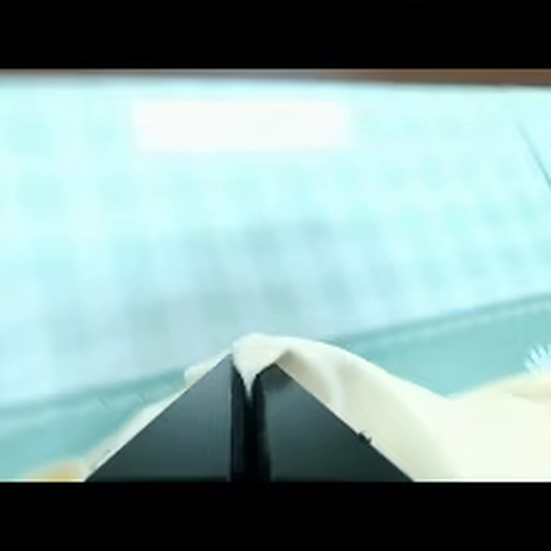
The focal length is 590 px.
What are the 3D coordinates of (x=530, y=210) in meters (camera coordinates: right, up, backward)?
(0.415, 0.114, -0.897)

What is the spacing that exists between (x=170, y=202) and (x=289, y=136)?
8.00 inches

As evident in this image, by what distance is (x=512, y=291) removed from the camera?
0.814m

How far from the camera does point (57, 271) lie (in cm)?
56.1

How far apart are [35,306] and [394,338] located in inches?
15.74

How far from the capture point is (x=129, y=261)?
1.956ft

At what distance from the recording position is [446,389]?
0.701 m

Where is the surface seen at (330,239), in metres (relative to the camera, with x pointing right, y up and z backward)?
(0.090, 0.055, -0.717)

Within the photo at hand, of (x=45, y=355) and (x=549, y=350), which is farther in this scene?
(x=549, y=350)

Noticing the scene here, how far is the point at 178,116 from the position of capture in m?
0.701

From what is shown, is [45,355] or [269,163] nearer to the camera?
[45,355]

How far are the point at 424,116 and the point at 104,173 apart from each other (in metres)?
0.499

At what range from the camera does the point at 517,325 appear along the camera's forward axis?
2.602 feet

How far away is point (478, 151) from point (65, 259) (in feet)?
2.114

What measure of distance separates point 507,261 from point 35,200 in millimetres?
626

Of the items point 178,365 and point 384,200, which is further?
point 384,200

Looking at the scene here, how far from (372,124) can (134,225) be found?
394 mm

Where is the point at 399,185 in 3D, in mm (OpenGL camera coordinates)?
(194, 135, -804)

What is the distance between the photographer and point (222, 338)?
60.5 cm

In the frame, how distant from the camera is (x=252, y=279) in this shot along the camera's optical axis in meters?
0.649

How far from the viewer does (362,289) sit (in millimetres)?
707
